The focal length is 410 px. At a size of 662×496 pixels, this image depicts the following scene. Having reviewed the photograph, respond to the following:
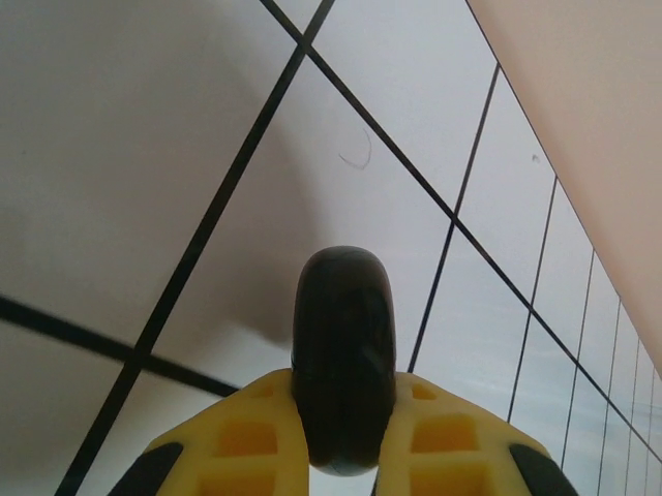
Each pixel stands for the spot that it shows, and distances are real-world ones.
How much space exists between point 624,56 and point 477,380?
0.573 ft

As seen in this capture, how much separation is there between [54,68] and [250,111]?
4.6 centimetres

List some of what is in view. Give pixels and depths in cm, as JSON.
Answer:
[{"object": "black round puck", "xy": [343, 331], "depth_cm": 7.1}]

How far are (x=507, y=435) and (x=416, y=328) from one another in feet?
0.33

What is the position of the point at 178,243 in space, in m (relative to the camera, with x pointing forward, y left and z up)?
(0.098, 0.036, 0.002)

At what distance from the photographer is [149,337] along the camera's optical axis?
9.3cm

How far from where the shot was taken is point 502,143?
219 mm

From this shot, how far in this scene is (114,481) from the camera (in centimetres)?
8.7

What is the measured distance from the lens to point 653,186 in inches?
10.50

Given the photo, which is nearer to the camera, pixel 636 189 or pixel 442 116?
pixel 442 116

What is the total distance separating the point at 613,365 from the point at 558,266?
6.96 inches

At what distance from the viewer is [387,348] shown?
0.241 feet

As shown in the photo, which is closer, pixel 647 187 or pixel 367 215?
pixel 367 215

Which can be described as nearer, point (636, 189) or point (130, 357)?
point (130, 357)

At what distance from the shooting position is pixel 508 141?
0.22 m

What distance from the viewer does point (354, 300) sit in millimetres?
73

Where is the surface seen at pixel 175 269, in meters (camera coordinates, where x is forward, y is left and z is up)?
(0.097, 0.037, -0.004)

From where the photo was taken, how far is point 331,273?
0.08 m
